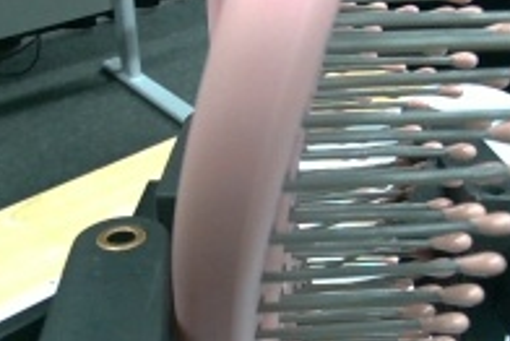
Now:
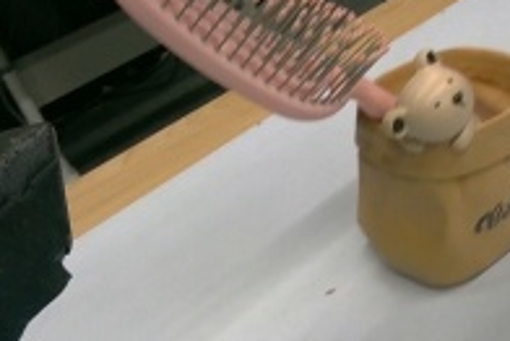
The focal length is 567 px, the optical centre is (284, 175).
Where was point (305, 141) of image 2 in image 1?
hidden
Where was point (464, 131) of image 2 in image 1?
out of view
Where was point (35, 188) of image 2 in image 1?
on the gripper
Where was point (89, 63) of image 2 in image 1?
out of view
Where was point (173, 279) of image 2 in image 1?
out of view
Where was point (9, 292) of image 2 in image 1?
on the gripper
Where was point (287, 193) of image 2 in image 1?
out of view
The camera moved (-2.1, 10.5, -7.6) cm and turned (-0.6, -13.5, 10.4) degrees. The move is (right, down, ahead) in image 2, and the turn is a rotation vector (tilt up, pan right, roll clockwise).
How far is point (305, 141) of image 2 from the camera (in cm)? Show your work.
In image 1: hidden, so can't triangulate
Depth: about 37.2 cm
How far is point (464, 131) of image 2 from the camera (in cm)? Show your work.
In image 1: out of view, so can't triangulate
Depth: about 20.5 cm
